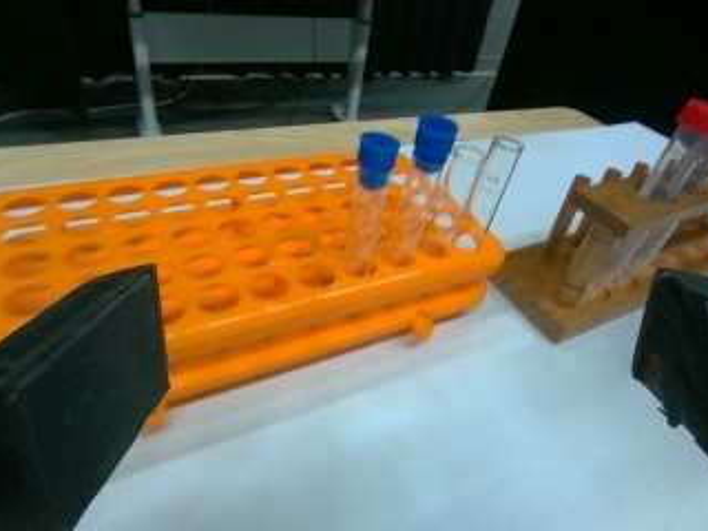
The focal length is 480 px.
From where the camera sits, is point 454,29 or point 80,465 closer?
point 80,465

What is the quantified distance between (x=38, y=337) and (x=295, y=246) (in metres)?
0.179

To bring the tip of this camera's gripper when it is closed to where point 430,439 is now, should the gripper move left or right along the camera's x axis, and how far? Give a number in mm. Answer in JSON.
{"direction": "right", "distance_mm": 25}

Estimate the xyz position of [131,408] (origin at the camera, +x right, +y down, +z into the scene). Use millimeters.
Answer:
(-36, 23, 77)

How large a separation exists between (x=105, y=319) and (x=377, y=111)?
7.060 ft

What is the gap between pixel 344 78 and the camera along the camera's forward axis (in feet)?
7.626

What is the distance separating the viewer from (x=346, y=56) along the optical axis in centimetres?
179.4

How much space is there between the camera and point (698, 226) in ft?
1.250

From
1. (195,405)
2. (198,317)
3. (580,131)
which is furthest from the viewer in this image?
(580,131)

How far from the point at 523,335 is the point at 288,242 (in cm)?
14.8

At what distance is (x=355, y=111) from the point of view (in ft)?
6.184

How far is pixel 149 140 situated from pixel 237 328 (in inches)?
11.97

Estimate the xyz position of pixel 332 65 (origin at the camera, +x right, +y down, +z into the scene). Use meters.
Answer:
(-0.098, -0.936, 2.242)

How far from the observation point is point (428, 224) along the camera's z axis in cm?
23.4

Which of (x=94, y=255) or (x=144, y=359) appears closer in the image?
(x=144, y=359)

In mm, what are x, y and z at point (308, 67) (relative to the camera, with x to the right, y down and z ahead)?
(-209, -914, 2214)

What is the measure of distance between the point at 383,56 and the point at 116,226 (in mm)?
2330

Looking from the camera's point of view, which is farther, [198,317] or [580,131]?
[580,131]

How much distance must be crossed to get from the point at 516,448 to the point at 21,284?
226mm

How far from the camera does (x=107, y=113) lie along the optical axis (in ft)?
5.729

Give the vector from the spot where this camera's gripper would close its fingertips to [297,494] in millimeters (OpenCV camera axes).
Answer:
(-32, 84, 79)

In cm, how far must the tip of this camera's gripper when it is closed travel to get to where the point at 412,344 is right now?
15.6

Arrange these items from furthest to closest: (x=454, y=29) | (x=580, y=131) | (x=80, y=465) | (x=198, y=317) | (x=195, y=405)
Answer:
1. (x=454, y=29)
2. (x=580, y=131)
3. (x=195, y=405)
4. (x=198, y=317)
5. (x=80, y=465)

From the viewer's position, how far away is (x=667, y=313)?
7.9 cm

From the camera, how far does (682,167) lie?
0.241m

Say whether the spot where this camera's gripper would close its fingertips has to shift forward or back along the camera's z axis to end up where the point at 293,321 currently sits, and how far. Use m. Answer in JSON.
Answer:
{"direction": "forward", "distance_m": 0.095}

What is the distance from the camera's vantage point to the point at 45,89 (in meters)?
1.444
